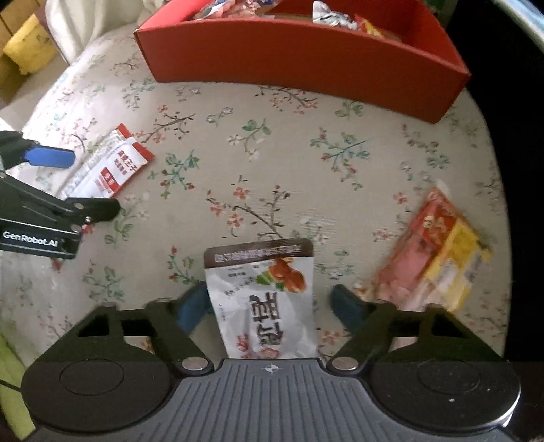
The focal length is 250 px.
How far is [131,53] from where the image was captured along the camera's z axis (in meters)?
0.234

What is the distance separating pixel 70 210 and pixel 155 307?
0.096 meters

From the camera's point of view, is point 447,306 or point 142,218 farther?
point 142,218

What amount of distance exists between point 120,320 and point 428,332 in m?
0.102

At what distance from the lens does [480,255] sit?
139 mm

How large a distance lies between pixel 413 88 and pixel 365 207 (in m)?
0.111

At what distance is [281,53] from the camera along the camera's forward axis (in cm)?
16.2

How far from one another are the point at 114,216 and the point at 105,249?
0.087 ft

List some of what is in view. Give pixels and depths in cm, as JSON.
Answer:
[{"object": "red box", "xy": [305, 54], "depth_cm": 15.9}]

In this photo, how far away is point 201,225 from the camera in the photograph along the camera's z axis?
170mm

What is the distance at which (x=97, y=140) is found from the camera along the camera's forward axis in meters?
0.193

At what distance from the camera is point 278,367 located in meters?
0.057

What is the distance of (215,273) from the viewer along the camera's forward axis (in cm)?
12.7

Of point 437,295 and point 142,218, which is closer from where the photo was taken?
point 437,295

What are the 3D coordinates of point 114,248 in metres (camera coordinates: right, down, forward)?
(-0.121, 0.014, 0.167)

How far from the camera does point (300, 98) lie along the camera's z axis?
0.641ft

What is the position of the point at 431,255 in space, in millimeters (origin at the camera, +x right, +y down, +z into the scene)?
(108, 17, 146)

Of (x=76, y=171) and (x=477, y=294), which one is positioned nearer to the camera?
(x=477, y=294)
